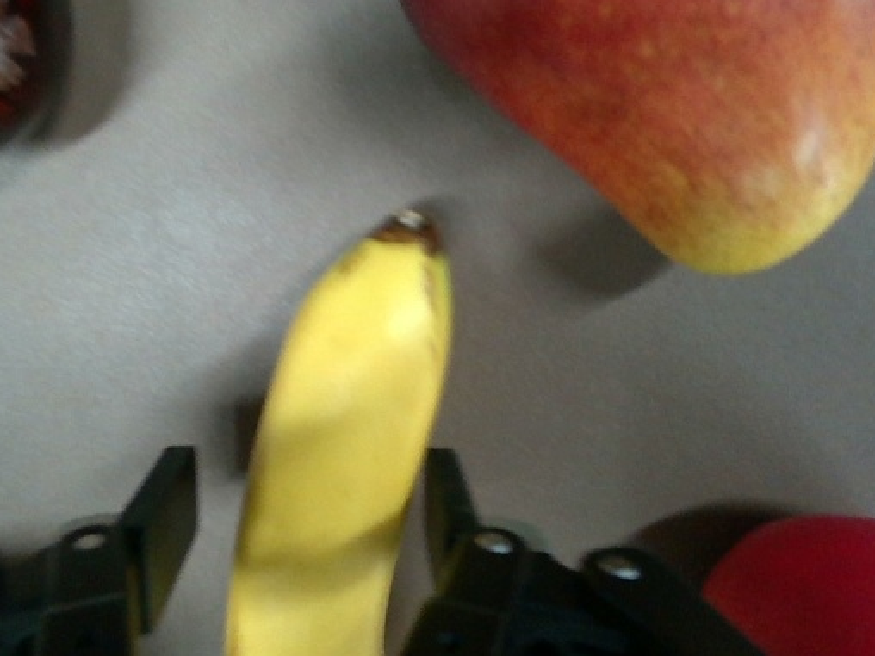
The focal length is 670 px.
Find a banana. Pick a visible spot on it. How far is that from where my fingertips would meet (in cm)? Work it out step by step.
Where the fingertips would meet: at (308, 504), depth ~ 16.4 cm
Banana: at (357, 381), depth ~ 12.8 cm
Ahead = object depth - fingertip depth = 12.8 - 16.4 = -3.6 cm
Right of the fingertips ~ 1.2 cm
Down from the fingertips ~ -3.7 cm
Distance = sqrt(ahead**2 + right**2 + down**2) = sqrt((-3.6)**2 + 1.2**2 + (-3.7)**2) = 5.3 cm
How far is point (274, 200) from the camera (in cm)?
16.2
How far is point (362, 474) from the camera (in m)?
0.130
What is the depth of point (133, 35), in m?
0.159
